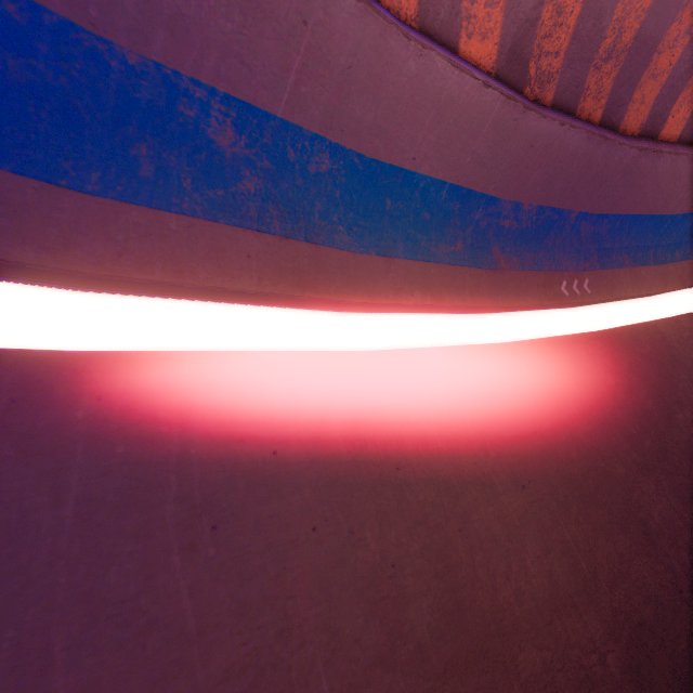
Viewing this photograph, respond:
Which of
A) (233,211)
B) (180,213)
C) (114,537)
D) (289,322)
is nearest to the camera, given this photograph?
(114,537)

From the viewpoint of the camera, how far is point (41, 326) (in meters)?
3.69

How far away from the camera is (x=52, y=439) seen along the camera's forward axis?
304cm

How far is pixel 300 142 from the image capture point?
16.3 feet

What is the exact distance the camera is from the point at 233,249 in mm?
4637

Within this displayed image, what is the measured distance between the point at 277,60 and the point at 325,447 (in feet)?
16.1

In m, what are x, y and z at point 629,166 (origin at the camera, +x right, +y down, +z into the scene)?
(7.15, -4.55, 8.75)

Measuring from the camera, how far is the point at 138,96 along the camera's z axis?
3830 mm

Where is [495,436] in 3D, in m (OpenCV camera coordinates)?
(2.68, 1.63, 6.23)

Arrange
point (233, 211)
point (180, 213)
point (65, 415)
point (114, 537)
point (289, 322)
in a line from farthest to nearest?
1. point (289, 322)
2. point (233, 211)
3. point (180, 213)
4. point (65, 415)
5. point (114, 537)

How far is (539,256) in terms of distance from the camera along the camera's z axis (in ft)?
28.9

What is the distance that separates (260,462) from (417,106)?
5790 millimetres

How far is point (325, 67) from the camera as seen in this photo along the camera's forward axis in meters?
4.61

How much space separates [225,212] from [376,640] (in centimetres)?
533

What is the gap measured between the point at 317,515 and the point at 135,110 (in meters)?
5.01

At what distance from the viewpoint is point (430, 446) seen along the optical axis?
545cm

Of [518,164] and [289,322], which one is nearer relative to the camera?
[289,322]

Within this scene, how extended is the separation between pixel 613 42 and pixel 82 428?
35.4ft

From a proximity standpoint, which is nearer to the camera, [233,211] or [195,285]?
[195,285]

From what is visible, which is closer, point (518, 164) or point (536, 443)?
point (536, 443)

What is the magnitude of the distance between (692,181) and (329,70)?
1177 cm

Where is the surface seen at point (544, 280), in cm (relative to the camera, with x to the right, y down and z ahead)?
(506, -168, 887)

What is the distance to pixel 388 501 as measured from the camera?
4.58 meters
